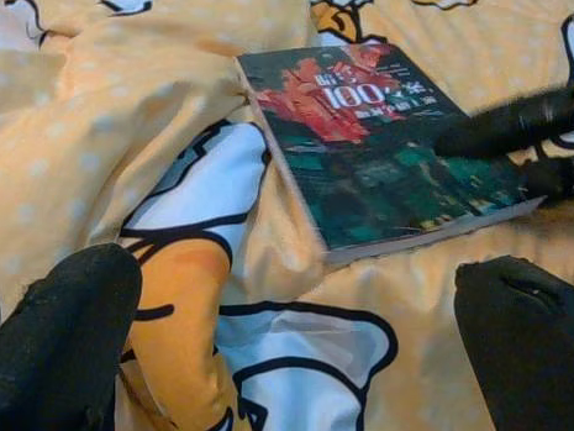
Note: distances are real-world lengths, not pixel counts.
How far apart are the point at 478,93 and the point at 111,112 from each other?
276mm

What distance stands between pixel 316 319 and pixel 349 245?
47 mm

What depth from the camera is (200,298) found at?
10.06 inches

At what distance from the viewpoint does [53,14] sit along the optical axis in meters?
0.450

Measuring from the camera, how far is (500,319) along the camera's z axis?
3.45 inches

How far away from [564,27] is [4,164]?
0.462 metres

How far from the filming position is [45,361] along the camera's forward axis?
62 mm

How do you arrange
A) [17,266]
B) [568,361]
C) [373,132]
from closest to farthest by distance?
[568,361]
[17,266]
[373,132]

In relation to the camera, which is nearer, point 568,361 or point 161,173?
point 568,361

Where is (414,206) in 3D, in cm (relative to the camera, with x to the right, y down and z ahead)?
(7.8, -0.5, 31.8)

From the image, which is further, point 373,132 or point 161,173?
point 373,132

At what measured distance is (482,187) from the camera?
0.330 meters

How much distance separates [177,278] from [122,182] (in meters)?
0.069

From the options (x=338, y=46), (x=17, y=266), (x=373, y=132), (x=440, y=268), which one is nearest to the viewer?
(x=17, y=266)

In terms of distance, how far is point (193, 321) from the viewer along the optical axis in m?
0.251

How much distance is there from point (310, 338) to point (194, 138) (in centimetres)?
15.5

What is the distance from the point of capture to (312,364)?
0.292 meters

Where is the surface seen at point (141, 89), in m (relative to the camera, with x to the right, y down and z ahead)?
(-0.089, -0.077, 0.306)

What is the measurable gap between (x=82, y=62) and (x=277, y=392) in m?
0.266

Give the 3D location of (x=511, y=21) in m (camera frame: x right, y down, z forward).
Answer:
(0.203, -0.175, 0.475)

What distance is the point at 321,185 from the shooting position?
1.075 ft

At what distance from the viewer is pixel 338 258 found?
0.296m

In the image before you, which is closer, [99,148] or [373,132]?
[99,148]
